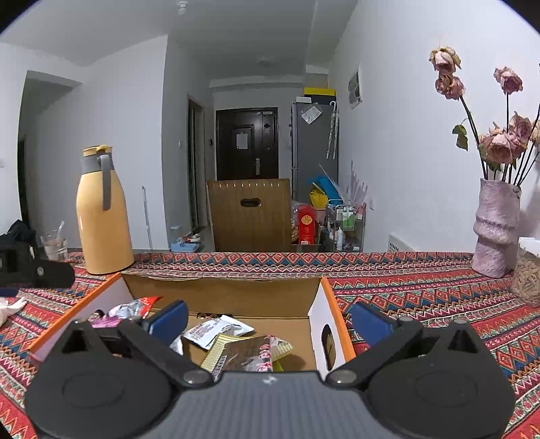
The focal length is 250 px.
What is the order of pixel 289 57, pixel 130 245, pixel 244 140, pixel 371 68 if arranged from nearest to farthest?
pixel 130 245
pixel 371 68
pixel 289 57
pixel 244 140

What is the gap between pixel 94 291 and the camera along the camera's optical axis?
286mm

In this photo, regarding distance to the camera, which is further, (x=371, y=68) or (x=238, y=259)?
(x=371, y=68)

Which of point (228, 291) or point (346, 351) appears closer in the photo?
point (346, 351)

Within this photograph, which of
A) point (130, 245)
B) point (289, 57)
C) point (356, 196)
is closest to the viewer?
point (130, 245)

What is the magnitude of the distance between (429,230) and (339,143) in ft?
6.693

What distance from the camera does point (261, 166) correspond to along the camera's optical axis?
4.581 meters

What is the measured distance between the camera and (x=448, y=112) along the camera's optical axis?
2.373 feet

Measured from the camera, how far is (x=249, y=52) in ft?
9.309

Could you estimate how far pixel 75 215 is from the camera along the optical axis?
103.59 inches

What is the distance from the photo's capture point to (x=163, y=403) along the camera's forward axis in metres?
0.043

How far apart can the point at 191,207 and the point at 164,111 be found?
4.994ft

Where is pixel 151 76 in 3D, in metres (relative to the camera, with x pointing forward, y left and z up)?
(2.131, 1.357, 1.897)

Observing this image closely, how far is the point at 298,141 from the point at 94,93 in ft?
8.940

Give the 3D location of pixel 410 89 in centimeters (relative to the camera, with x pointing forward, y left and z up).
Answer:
(97.7, -72.9, 80.5)

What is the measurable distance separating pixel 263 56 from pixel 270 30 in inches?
33.57

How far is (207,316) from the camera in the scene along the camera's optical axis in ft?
1.210

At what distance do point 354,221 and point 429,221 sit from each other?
870 millimetres

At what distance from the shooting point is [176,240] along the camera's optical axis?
2909 millimetres

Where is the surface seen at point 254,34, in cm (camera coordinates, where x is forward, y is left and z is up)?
(229.8, 20.3, 257.7)

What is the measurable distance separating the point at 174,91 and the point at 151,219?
159.4 cm

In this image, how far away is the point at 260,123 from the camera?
432.4 centimetres

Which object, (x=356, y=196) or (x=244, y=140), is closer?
(x=356, y=196)
